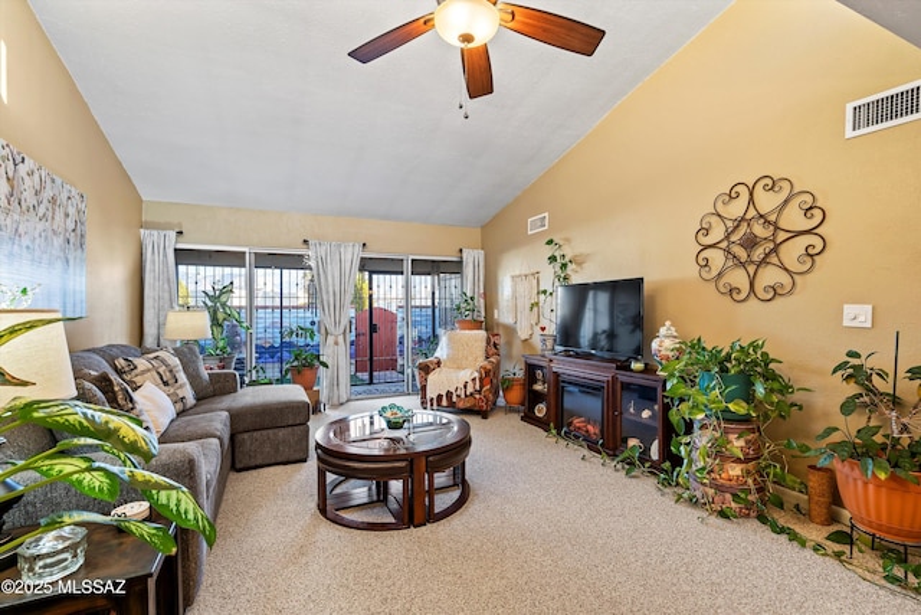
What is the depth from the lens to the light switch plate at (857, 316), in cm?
244.1
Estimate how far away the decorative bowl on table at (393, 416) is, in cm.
281.2
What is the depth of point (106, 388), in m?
2.22
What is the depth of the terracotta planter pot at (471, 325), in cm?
559.4
